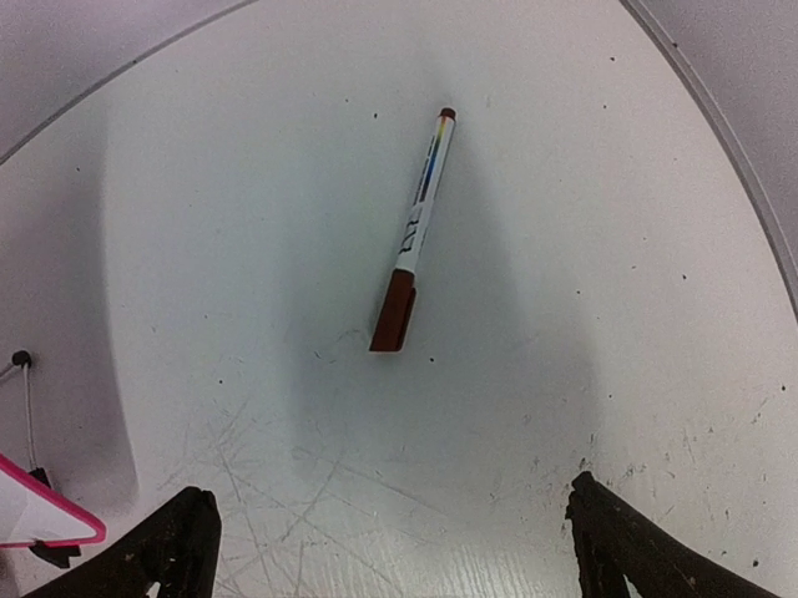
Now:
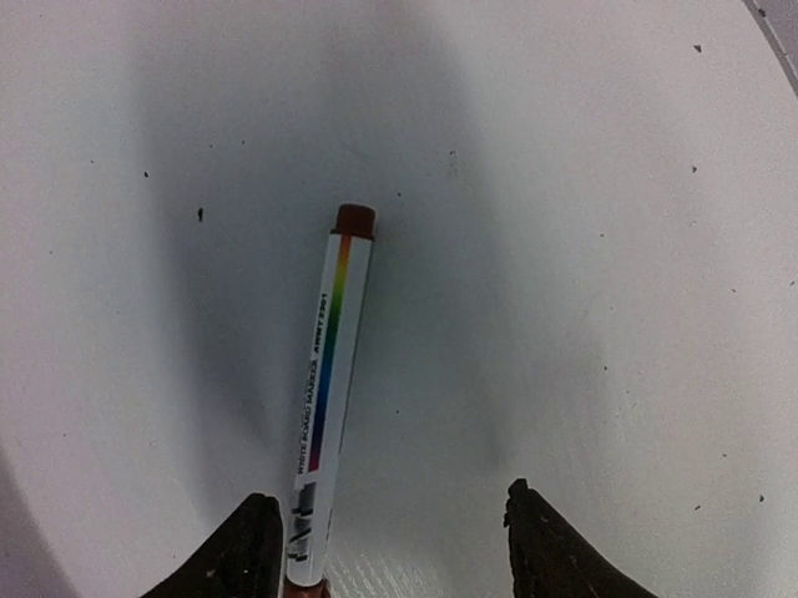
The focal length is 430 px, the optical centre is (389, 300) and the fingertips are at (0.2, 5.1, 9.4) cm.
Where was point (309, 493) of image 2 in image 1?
[419, 213]
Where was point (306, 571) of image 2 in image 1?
[410, 255]
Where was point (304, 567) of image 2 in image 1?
[410, 256]
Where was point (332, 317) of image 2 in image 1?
[436, 143]
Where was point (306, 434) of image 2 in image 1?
[421, 182]
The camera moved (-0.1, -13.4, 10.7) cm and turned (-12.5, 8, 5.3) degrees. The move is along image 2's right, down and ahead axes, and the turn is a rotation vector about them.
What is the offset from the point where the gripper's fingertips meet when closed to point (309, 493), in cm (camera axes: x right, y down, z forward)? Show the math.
Match in image 1: (419, 213)
Lens distortion: large, but it mostly cancels out here
Without the rotation = (419, 213) rotated by (12.5, -8, -5.3) degrees = (345, 109)
Disparity in y = 109 - 493 = -384 px
Pixels from centre = 109 - 300 = -191 px
Depth = (focal length * move down - pixels from centre * move ahead) / disparity = (430 * (-13.4) - (-191) * 10.7) / (-384) = (-5762 - (-2043.7)) / (-384) = -3718.3 / (-384) = 9.7 cm
Right of the camera: about -2.0 cm
Down from the camera: about 4.7 cm
Offset = (right, down, depth) - fingertips = (-2.0, 4.7, 9.7) - (0.2, 5.1, 9.4) = (-2.2, -0.4, 0.3) cm
Between the fingers? maybe
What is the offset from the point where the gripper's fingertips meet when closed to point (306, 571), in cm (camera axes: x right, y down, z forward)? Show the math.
Match in image 1: (410, 255)
Lens distortion: too large to triangulate
Depth: about 9.8 cm
Right of the camera: about -2.3 cm
Down from the camera: about 7.3 cm
Offset = (right, down, depth) - fingertips = (-2.3, 7.3, 9.8) - (0.2, 5.1, 9.4) = (-2.5, 2.2, 0.4) cm
Between the fingers? no
